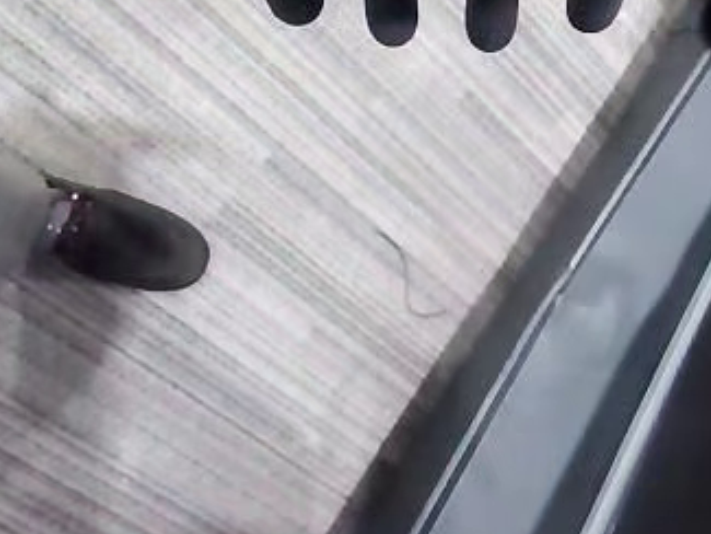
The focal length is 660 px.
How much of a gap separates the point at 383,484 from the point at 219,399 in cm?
17.1

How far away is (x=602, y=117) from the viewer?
0.72m

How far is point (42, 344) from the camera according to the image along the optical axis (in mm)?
546

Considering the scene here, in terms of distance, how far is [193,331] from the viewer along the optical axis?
0.58m

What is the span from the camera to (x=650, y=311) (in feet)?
1.92

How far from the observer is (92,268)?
20.91 inches

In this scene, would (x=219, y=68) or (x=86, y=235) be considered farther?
(x=219, y=68)

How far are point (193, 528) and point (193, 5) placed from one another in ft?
1.40

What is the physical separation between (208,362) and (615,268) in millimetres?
357

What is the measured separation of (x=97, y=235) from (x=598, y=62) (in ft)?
1.78

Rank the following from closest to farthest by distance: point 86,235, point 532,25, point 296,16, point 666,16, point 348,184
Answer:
point 296,16
point 86,235
point 348,184
point 532,25
point 666,16

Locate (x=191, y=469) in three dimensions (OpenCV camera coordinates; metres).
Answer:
(-0.126, 0.159, 0.583)

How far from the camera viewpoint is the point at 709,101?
614 mm

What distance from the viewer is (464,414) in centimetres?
55.3

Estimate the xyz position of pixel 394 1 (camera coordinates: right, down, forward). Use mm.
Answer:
(10, -67, 162)

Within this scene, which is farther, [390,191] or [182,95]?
[390,191]

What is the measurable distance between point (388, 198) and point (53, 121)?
0.28m

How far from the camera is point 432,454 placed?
566 millimetres

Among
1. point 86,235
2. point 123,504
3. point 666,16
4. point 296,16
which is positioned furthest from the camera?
point 666,16

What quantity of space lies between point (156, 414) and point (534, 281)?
338 mm

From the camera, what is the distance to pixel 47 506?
55.0 centimetres

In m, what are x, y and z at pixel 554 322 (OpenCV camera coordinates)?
(0.169, 0.047, 0.551)
